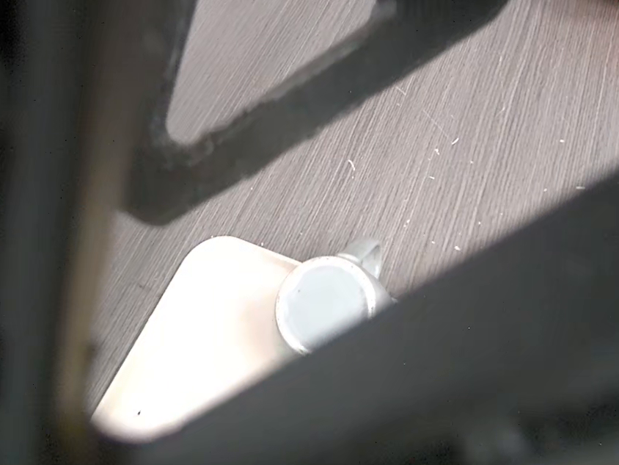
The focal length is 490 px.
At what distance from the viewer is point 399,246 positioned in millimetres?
388

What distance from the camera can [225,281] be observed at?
0.40 meters

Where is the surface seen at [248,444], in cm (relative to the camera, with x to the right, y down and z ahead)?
(-0.6, 1.8, 4.6)

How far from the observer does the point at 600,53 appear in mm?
436

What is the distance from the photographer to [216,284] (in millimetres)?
397

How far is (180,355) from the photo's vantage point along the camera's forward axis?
37.5cm

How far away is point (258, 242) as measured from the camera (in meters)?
0.41

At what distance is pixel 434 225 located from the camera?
1.280ft

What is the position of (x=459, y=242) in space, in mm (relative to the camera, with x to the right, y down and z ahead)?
(111, 5, 380)

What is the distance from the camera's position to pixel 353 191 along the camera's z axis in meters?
0.42

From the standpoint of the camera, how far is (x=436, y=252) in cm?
38.0
